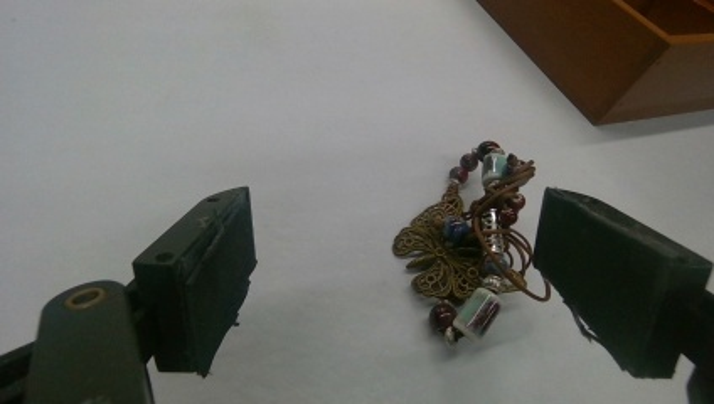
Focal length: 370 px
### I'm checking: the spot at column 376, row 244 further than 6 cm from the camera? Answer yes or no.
Yes.

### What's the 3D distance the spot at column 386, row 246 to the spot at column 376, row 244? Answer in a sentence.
The distance is about 0.4 cm.

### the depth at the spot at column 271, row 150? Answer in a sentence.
Its depth is about 16.1 cm.

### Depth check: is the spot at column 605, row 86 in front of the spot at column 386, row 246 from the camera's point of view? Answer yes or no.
No.

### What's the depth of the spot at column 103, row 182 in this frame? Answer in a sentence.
It's roughly 13.9 cm from the lens.

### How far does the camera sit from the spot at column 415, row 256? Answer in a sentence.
Its depth is about 13.9 cm.

